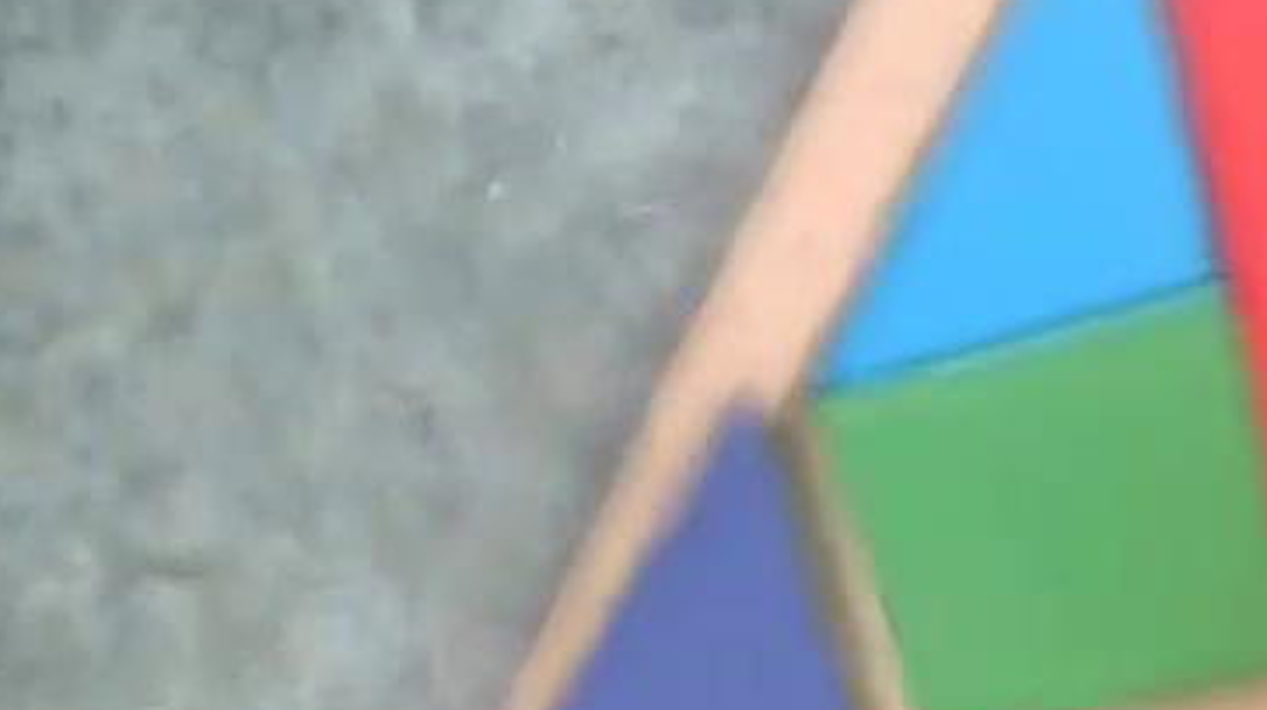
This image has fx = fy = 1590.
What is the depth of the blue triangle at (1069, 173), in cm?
14.2
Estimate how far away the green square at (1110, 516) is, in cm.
14.9
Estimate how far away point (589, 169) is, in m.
0.147
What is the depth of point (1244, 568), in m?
0.154
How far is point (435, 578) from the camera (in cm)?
16.6
